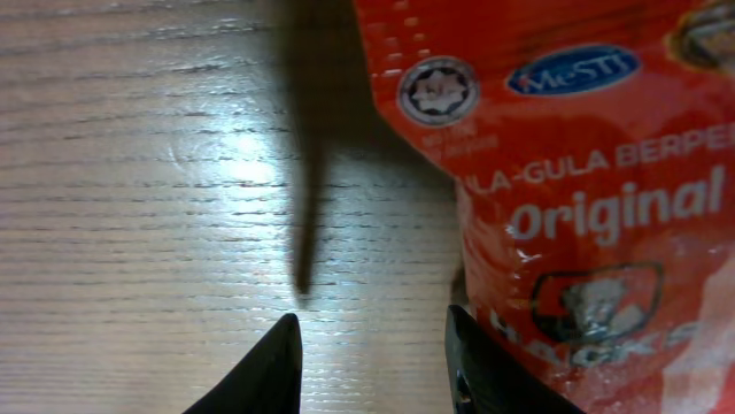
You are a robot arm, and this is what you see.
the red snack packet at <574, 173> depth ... 6.0 cm
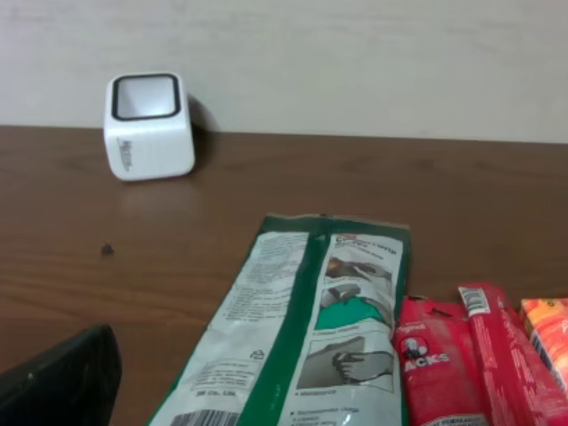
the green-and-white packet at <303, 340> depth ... 26.8 cm
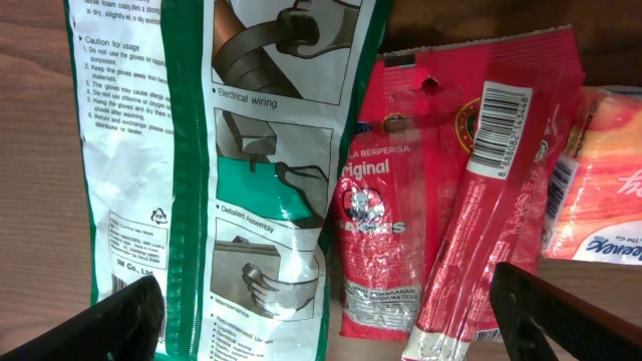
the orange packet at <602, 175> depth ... 12.7 cm
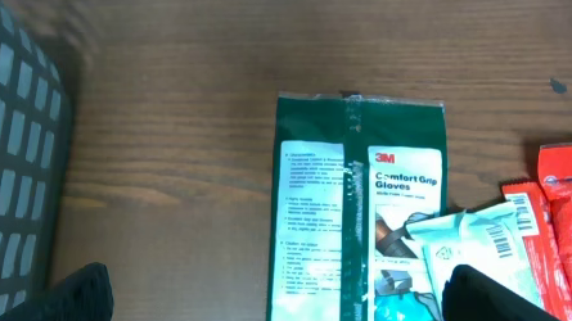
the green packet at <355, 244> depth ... 31.8 cm
